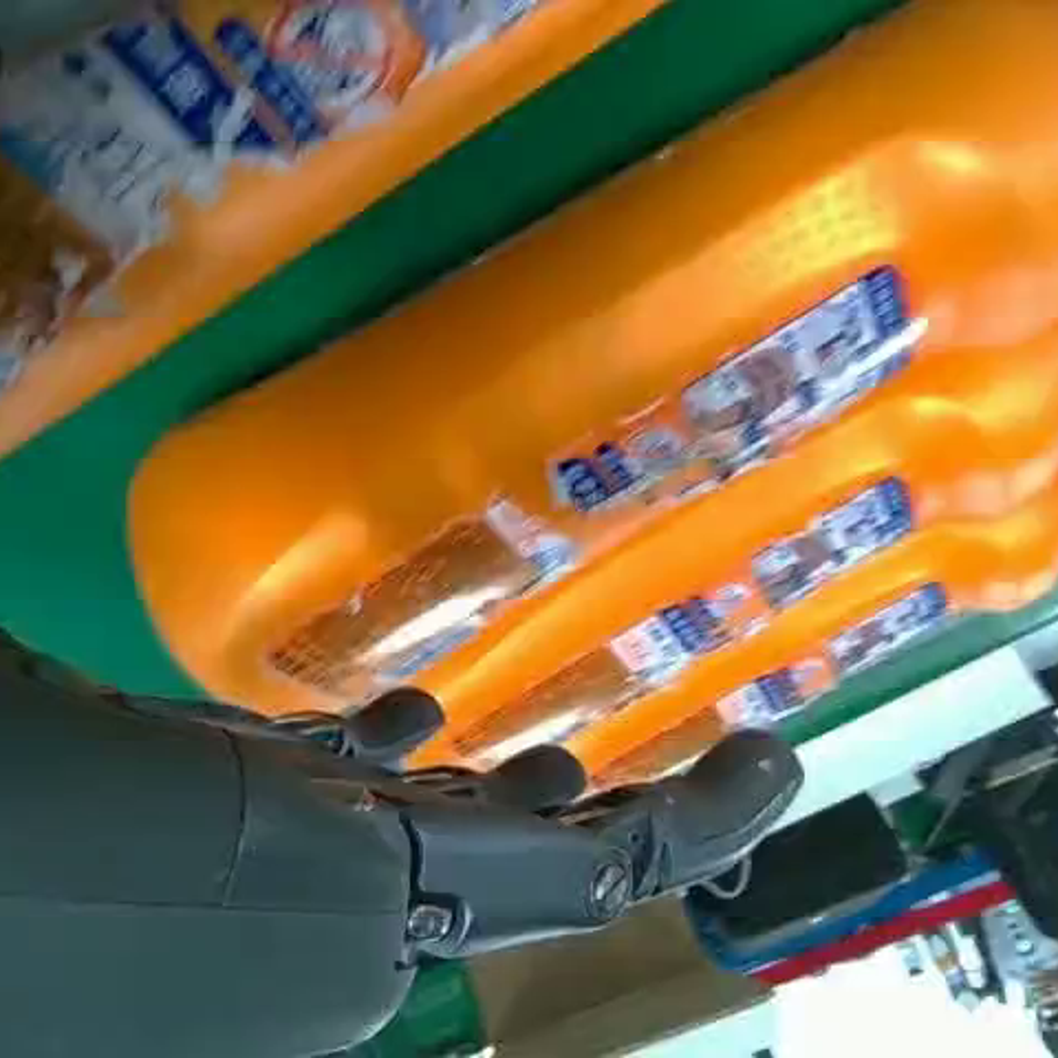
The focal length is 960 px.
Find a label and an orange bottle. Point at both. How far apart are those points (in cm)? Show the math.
Label: pixel (699, 439), depth: about 19.0 cm
Orange bottle: pixel (907, 203), depth: about 16.9 cm
Gap in the image plane: about 5.2 cm
Depth gap = 19.0 - 16.9 = 2.1 cm
Straight-line distance = sqrt(gap in the image plane^2 + depth gap^2) = sqrt(5.2^2 + 2.1^2) = 5.6 cm
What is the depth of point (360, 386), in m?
0.19
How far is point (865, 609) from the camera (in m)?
0.31
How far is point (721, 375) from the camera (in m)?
0.18
